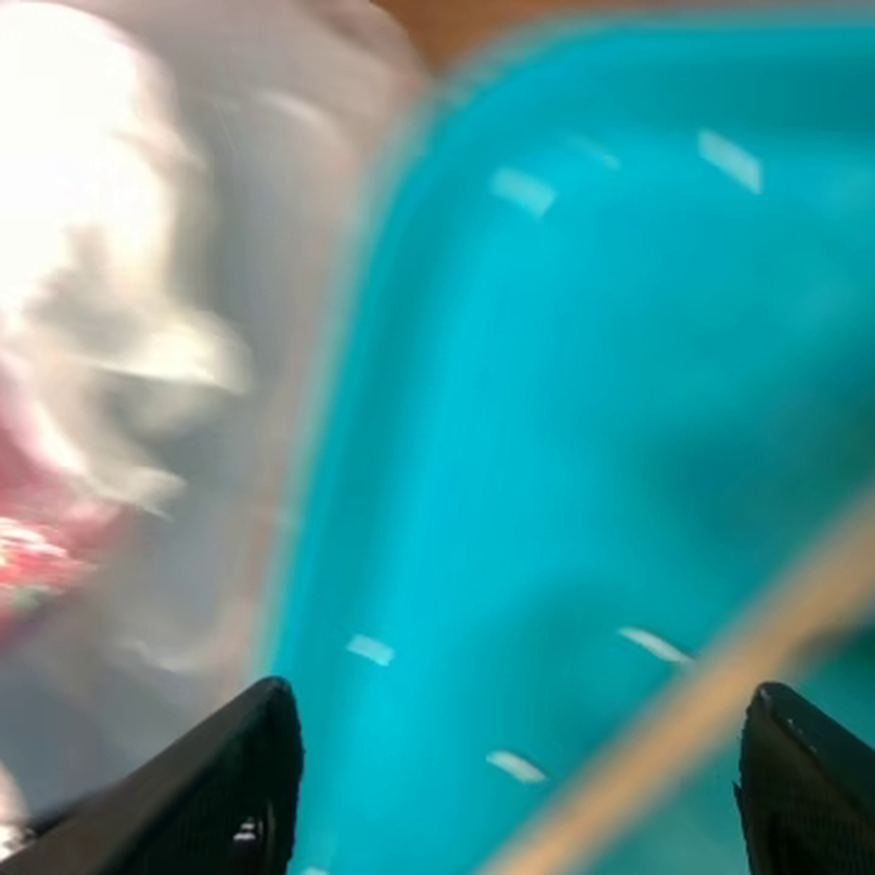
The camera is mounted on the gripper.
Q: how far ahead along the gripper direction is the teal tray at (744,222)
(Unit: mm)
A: Around 61 millimetres to go.
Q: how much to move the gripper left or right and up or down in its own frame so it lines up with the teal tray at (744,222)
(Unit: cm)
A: The gripper should go 3.7 centimetres right and 4.9 centimetres up.
